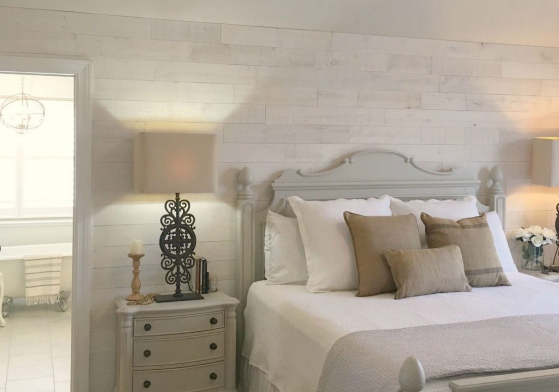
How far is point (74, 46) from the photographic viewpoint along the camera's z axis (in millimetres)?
3441

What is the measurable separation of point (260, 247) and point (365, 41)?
1426mm

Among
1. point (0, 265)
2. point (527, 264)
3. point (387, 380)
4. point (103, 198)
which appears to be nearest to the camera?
point (387, 380)

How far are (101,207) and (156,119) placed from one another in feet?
1.88

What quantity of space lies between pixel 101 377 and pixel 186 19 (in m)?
2.03

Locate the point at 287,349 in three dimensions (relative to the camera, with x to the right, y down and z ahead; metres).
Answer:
(0.04, 0.71, 3.04)

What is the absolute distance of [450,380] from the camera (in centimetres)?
215

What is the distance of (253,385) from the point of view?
138 inches

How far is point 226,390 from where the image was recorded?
348 centimetres

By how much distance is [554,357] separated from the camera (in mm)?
2309

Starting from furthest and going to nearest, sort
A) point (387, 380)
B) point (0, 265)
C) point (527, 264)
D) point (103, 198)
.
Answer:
point (0, 265) > point (527, 264) > point (103, 198) > point (387, 380)

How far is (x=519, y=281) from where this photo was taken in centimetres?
371

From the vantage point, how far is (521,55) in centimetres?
445

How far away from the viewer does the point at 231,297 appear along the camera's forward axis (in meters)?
3.59

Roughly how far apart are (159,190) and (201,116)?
58 cm

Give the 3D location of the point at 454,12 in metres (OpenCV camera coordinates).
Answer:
(1.05, -1.10, 3.95)

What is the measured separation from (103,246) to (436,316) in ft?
5.91

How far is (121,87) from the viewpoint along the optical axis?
11.6 ft

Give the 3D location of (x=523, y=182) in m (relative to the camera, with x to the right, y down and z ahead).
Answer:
(1.67, -0.09, 4.54)

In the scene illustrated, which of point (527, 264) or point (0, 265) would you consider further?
point (0, 265)

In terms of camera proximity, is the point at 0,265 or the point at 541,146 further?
the point at 0,265

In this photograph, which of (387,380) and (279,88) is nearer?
(387,380)

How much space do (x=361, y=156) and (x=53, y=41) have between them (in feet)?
6.20
